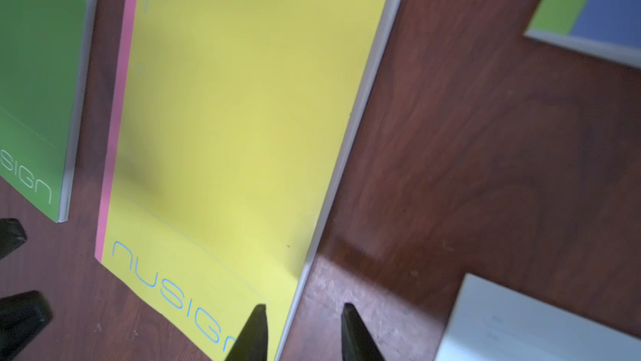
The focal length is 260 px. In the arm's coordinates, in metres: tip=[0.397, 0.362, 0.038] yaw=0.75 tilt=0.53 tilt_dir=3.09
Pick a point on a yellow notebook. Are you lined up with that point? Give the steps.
Yellow notebook: pixel (256, 31)
Spot straight below the gripper: (333, 291)
Gap right in the image ≈ -0.036 m
Gap up in the image ≈ 0.108 m
Image right, in the arm's axes = (cos(yaw), sin(yaw)) = (cos(0.75), sin(0.75)) = (0.732, 0.682)
Image up, in the arm's axes = (-sin(yaw), cos(yaw)) = (-0.682, 0.732)
Move = gap right × image right + gap up × image up = -0.036 × (0.732, 0.682) + 0.108 × (-0.682, 0.732) = (-0.100, 0.055) m
New position = tip + move = (0.397, 0.362) + (-0.100, 0.055) = (0.297, 0.417) m
Length of the move = √((-0.100)² + 0.055²) = 0.114 m
Lined up (within 0.02 m)? 0.114 ≥ 0.02, so no
